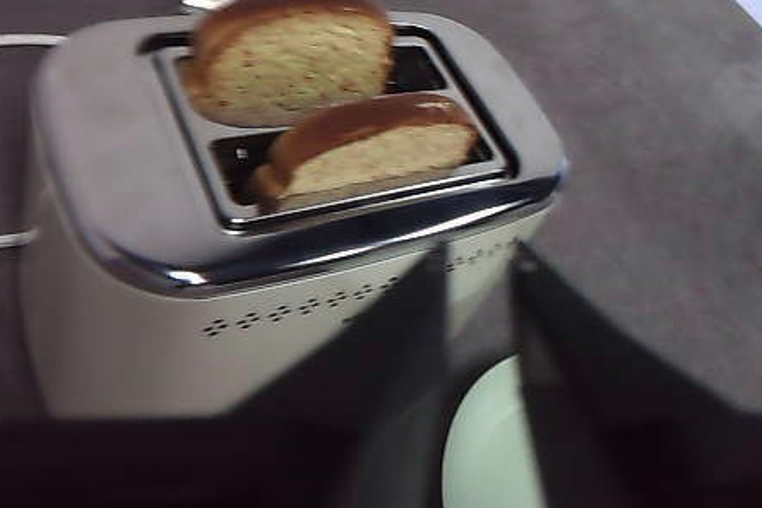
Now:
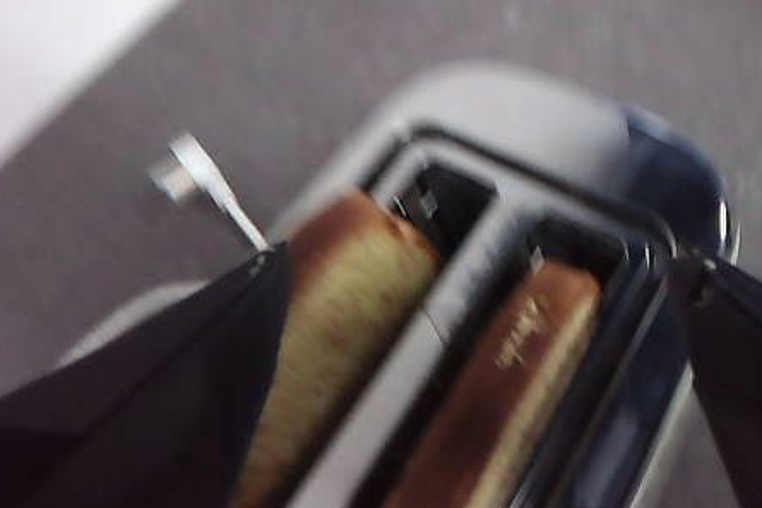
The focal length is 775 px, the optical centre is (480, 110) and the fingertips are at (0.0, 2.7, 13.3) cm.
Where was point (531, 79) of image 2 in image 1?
[503, 61]
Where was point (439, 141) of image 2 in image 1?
[431, 45]
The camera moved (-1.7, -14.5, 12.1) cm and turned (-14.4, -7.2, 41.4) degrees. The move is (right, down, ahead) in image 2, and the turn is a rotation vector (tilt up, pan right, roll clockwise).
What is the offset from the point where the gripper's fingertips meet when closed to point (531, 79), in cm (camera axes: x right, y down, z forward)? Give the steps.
In image 1: (503, 61)
Lens distortion: small
Without the rotation = (503, 61) rotated by (14.4, 7.2, -41.4) degrees = (486, -164)
Disparity in y = -164 - 79 = -243 px
Pixels from centre = -164 - 110 = -274 px
Depth = (focal length * move down - pixels from centre * move ahead) / disparity = (775 * (-14.5) - (-274) * 12.1) / (-243) = (-11237.5 - (-3315.4)) / (-243) = -7922.1 / (-243) = 32.6 cm
Right of the camera = (x - centre x) * depth / focal length = (531 - 480) * 32.6 / 775 = 2.1 cm
Down from the camera = (y - centre y) * depth / focal length = (79 - 110) * 32.6 / 775 = -1.3 cm
From the fingertips = (right, down, depth) - fingertips = (2.1, -1.3, 32.6) - (0.0, 2.7, 13.3) = (2.1, -4.0, 19.3) cm
Is that point where the fingertips would close? no
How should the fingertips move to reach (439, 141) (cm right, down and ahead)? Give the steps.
In image 1: (431, 45)
Lens distortion: small
Without the rotation = (431, 45) rotated by (14.4, 7.2, -41.4) degrees = (419, -124)
Disparity in y = -124 - 141 = -265 px
Pixels from centre = -124 - 110 = -234 px
Depth = (focal length * move down - pixels from centre * move ahead) / disparity = (775 * (-14.5) - (-234) * 12.1) / (-265) = (-11237.5 - (-2831.4)) / (-265) = -8406.1 / (-265) = 31.7 cm
Right of the camera = (x - centre x) * depth / focal length = (439 - 480) * 31.7 / 775 = -1.7 cm
Down from the camera = (y - centre y) * depth / focal length = (141 - 110) * 31.7 / 775 = 1.3 cm
From the fingertips = (right, down, depth) - fingertips = (-1.7, 1.3, 31.7) - (0.0, 2.7, 13.3) = (-1.7, -1.4, 18.4) cm
Is that point where the fingertips would close? no
